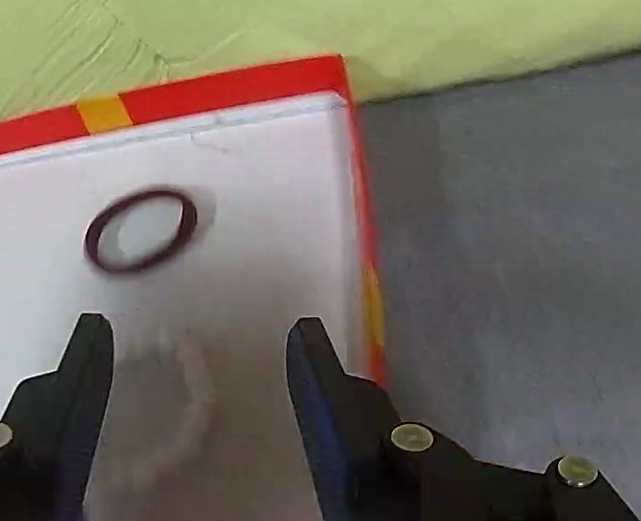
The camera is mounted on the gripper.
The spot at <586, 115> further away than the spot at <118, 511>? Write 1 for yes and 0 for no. 1
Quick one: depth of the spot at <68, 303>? 9.0 inches
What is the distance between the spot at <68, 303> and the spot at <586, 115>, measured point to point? 9.9 inches
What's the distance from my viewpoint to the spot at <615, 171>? 8.9 inches
